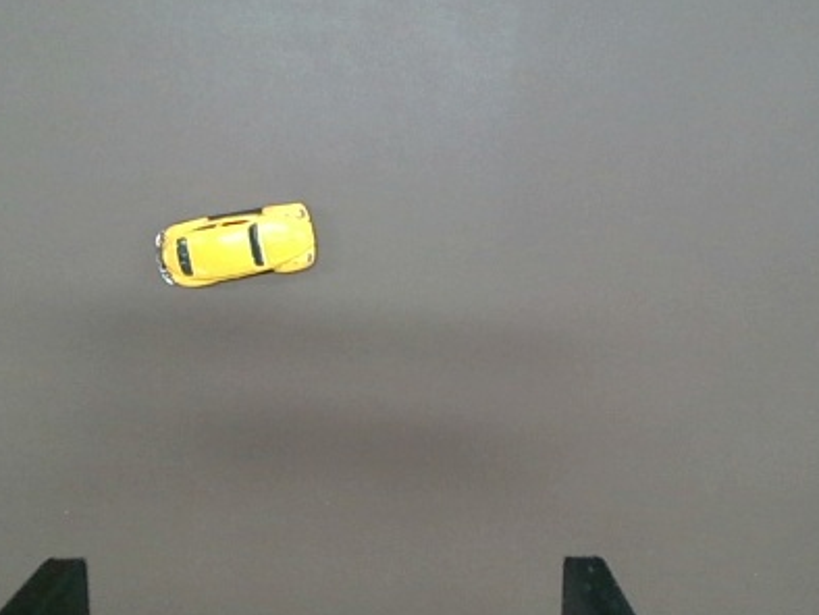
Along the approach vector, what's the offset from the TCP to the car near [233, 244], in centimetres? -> approx. 37.9 centimetres
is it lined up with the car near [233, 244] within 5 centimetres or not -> nope
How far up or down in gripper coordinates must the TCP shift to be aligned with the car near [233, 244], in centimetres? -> up 4.4 centimetres
